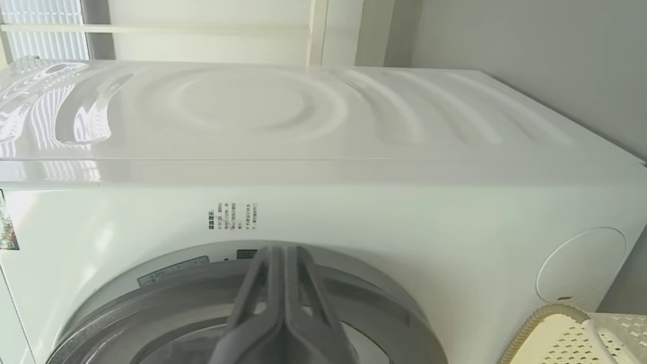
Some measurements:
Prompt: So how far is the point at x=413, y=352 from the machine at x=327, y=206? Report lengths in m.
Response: Roughly 0.197 meters

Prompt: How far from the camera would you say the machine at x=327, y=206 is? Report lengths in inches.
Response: Roughly 16.8 inches

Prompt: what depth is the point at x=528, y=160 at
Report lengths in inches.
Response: Roughly 20.0 inches

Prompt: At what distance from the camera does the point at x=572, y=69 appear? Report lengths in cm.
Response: Roughly 68.1 centimeters

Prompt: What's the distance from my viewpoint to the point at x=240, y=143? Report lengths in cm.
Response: Roughly 48.0 centimeters

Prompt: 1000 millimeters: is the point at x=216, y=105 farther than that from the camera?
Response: No

